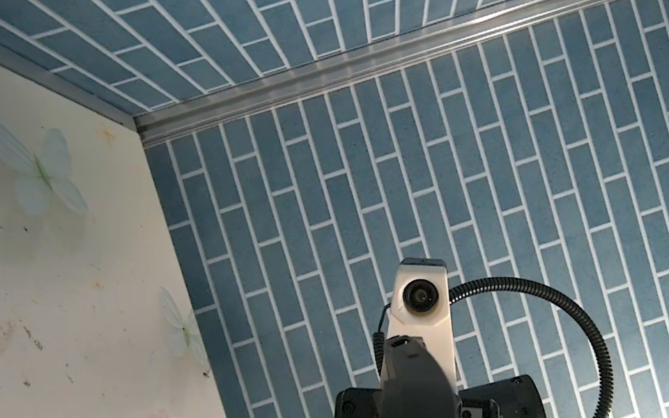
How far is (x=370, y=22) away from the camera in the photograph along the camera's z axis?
654 mm

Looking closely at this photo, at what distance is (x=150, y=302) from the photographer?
1.885 feet

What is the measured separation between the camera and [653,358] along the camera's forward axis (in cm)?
62.7

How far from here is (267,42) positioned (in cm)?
64.1

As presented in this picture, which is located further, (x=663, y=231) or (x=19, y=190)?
(x=663, y=231)

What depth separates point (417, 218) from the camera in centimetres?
70.6

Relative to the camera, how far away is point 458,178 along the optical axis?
2.307 ft

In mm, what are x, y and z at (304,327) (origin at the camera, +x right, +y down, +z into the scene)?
(-42, 172, 715)

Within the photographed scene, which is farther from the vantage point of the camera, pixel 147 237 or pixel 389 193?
pixel 389 193

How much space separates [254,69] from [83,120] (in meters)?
0.22

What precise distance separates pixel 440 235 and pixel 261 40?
1.122ft

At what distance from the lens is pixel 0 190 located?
42.8 centimetres

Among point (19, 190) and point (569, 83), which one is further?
point (569, 83)

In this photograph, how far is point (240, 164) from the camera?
2.470 feet

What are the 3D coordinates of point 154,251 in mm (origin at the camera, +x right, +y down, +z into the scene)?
(-214, 54, 623)

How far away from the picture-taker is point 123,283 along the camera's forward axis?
540mm

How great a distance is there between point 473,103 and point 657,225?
1.100 ft

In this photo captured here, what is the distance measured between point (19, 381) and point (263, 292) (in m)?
0.38

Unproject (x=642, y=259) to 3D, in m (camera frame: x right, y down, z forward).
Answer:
(0.473, 0.071, 0.646)

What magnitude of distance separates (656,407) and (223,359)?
67.2cm

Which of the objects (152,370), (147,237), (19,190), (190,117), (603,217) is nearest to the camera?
(19,190)

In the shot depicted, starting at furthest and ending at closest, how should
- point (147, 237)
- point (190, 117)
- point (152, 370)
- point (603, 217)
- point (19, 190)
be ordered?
1. point (190, 117)
2. point (603, 217)
3. point (147, 237)
4. point (152, 370)
5. point (19, 190)

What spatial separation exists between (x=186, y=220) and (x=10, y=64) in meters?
0.29
